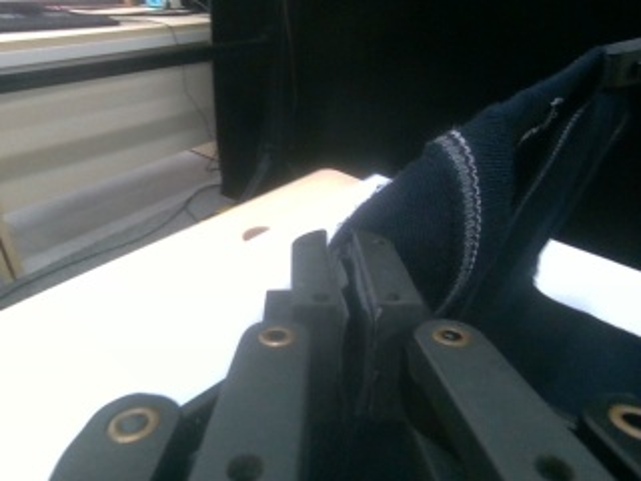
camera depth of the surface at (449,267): 17.0 cm
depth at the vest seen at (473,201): 17.0 cm
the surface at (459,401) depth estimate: 5.7 cm
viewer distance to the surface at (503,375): 6.2 cm
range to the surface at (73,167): 144.4 cm
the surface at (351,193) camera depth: 66.7 cm
